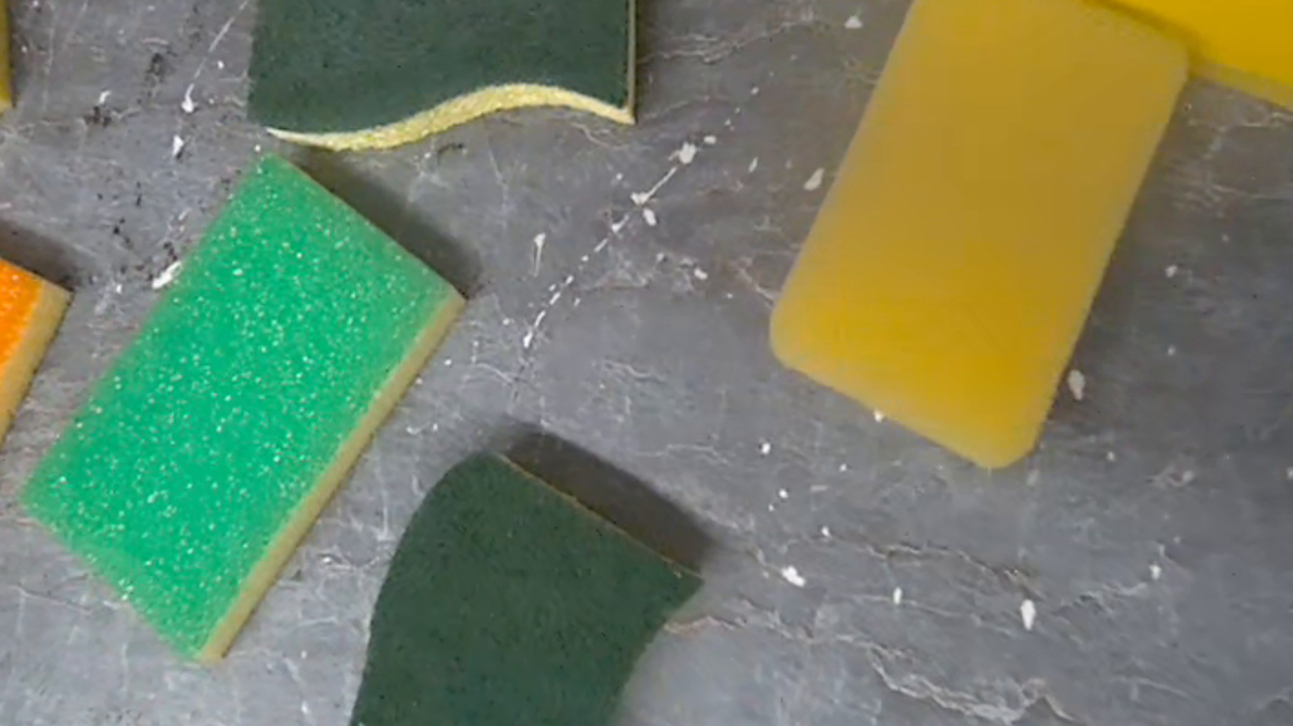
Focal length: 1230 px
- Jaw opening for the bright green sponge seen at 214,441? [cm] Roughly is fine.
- 7 cm
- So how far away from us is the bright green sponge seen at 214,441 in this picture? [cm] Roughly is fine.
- 33 cm
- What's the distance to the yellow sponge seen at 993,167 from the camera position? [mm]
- 313 mm
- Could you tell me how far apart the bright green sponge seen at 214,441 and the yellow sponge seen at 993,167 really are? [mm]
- 216 mm
